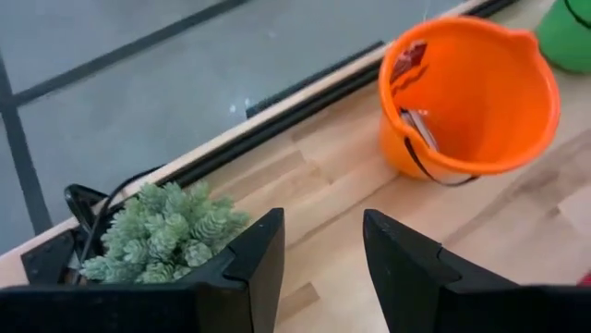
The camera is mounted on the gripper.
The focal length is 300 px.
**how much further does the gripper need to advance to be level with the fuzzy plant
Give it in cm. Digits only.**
11.7

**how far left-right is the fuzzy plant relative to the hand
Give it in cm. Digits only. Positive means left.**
+11.8

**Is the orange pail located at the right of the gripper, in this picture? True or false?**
True.

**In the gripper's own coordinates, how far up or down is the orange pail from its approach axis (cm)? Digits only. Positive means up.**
+1.9

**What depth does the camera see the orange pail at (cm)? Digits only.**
36.0

